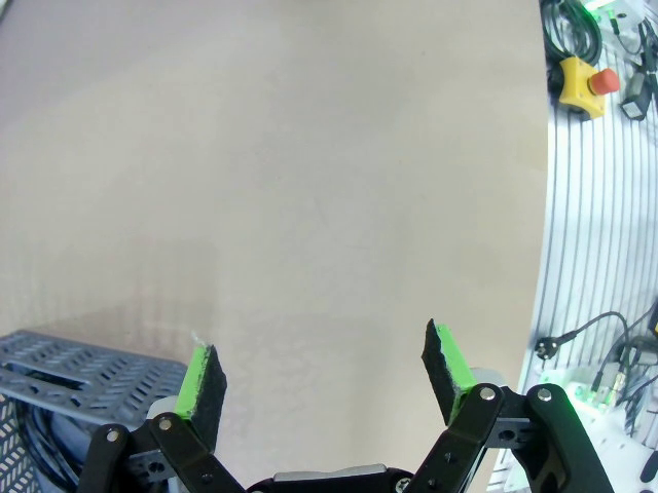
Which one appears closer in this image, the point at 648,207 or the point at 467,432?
the point at 467,432

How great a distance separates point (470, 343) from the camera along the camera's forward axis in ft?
1.060

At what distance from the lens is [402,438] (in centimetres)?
32.2

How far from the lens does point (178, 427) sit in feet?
0.283

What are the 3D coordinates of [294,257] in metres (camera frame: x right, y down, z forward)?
(-0.028, 0.004, 0.294)

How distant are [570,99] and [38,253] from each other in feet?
2.213

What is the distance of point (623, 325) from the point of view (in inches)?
20.69

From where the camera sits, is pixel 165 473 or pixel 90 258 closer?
pixel 165 473

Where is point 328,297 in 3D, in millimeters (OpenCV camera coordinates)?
(-1, 37, 301)

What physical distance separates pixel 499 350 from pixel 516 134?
210 millimetres

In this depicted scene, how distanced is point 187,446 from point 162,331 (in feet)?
0.752

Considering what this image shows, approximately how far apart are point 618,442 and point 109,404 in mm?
722

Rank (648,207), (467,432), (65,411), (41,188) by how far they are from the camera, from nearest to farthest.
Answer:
(467,432), (65,411), (41,188), (648,207)

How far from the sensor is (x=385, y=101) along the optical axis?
0.964ft

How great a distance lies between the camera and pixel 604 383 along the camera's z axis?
0.471 m

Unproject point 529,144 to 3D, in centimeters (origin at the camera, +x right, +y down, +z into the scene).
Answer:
(19.5, -10.5, 31.6)

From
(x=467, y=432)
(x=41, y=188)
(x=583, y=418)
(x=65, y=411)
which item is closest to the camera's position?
(x=467, y=432)

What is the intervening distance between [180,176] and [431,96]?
8.74 inches

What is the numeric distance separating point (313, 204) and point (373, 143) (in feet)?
0.235

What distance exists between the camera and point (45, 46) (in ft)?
0.794

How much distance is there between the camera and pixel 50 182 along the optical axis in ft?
0.847

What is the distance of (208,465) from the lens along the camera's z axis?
7.4cm

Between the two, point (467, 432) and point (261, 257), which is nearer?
point (467, 432)
